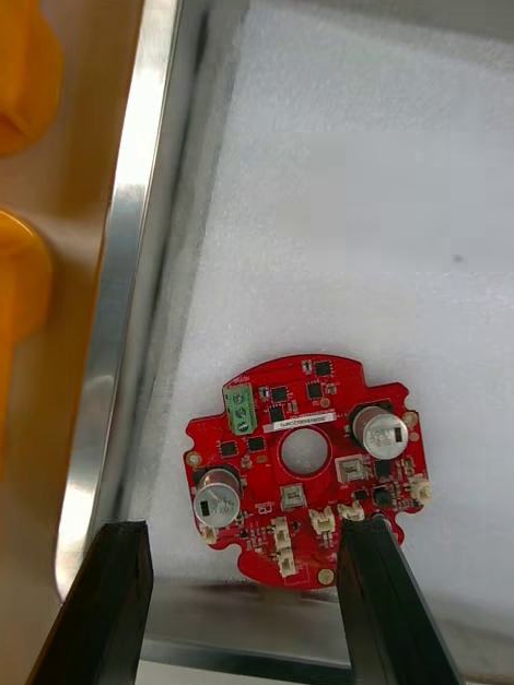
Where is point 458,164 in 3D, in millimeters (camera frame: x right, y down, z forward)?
(74, -66, 157)

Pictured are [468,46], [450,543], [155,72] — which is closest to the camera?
[155,72]

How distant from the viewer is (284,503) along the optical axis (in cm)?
16.6

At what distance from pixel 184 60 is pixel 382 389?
0.432ft

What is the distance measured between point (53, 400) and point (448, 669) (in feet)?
0.490

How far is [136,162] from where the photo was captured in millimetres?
124

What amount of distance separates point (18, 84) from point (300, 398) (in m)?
0.142

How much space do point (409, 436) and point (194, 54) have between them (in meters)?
0.156

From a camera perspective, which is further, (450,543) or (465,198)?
(450,543)

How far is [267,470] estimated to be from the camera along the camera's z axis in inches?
6.50

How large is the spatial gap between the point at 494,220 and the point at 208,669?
0.657 feet

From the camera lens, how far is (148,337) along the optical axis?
15.6 centimetres

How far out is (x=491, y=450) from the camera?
0.592ft

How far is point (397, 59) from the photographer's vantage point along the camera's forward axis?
0.148 m

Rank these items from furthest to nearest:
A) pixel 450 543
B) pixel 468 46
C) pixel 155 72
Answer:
pixel 450 543 → pixel 468 46 → pixel 155 72

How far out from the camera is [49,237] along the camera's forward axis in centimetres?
15.4

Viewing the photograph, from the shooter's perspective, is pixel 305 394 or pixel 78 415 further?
pixel 305 394

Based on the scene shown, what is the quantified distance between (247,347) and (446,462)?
9.6 centimetres

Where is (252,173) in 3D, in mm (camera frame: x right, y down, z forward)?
(-2, -61, 152)

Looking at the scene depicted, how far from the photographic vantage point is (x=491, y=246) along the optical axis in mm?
164

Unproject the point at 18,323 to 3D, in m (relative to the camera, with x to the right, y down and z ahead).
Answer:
(-0.086, -0.007, 0.153)

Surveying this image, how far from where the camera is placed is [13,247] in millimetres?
144
